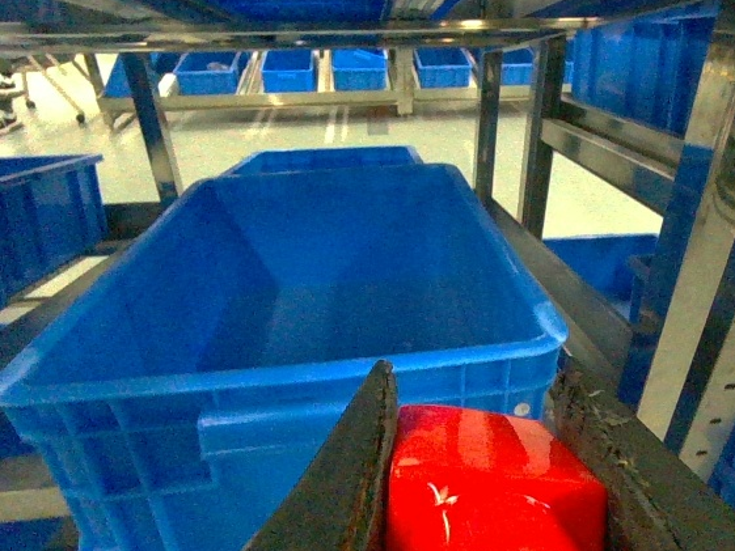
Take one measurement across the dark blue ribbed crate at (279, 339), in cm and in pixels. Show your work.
True size ≈ 35.6 cm
Edges: (36, 449), (503, 239)
Size in pixels = √((503 − 36)² + (449 − 239)²) = 512 px
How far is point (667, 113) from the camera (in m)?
0.752
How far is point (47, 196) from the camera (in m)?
0.922
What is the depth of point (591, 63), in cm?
106.0
